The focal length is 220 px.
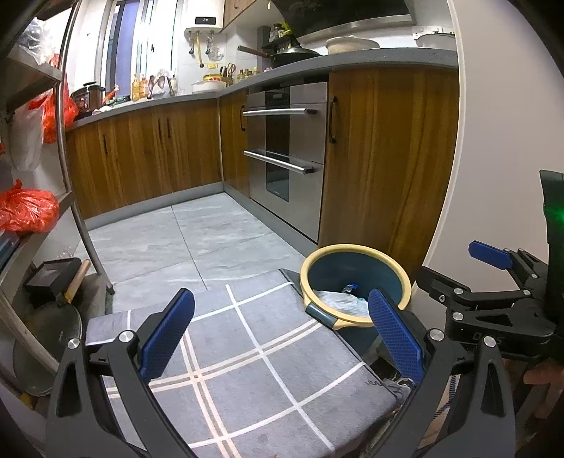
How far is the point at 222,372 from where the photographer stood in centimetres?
29.5

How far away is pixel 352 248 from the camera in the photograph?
0.555 meters

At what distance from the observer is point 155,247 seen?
100.4cm

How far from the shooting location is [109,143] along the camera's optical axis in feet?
3.302

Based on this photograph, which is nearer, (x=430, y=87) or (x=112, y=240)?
(x=430, y=87)

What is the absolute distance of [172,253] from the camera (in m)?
0.968

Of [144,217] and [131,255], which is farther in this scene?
[144,217]

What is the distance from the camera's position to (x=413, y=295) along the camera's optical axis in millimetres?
399

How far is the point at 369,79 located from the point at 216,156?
130.1 centimetres

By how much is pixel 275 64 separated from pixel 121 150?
3.621 ft

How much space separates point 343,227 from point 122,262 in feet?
3.415

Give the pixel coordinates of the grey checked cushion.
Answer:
(247, 352)

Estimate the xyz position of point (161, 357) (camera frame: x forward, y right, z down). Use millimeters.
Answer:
(69, -49, 52)

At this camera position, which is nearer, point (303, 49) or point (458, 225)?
point (458, 225)

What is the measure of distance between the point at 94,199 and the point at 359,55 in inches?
65.59

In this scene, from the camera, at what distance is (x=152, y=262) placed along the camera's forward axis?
0.901 m

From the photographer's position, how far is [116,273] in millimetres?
808

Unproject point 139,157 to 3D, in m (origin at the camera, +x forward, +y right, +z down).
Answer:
(1.180, -0.948, -0.501)
